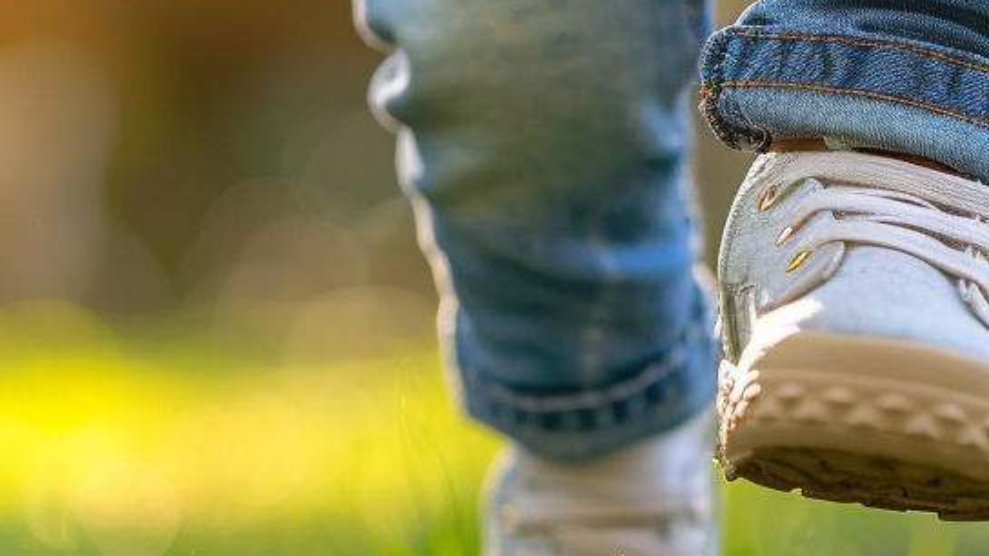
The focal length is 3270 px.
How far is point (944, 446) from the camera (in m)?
0.672
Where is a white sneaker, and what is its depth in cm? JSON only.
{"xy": [877, 340], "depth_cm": 67.3}
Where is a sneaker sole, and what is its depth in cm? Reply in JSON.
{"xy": [886, 427], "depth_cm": 67.0}
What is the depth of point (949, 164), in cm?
71.9
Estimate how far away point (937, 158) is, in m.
0.718
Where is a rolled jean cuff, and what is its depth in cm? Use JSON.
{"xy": [886, 102], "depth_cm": 71.5}
